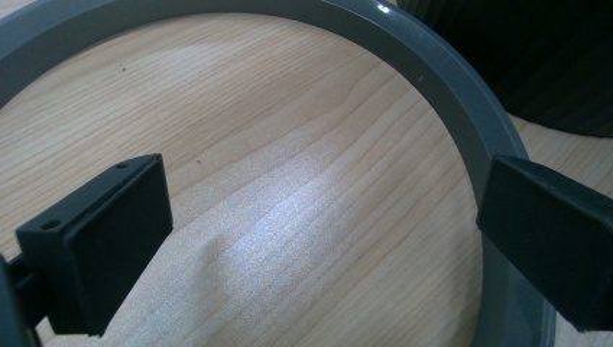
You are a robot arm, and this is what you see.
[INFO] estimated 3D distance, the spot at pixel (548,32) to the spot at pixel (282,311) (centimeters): 15
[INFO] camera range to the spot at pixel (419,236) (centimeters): 13
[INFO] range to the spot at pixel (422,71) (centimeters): 16
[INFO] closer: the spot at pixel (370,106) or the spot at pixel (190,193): spot at pixel (190,193)
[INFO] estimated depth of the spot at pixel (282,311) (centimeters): 12
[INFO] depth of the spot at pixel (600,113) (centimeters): 14
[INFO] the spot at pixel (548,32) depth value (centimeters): 12
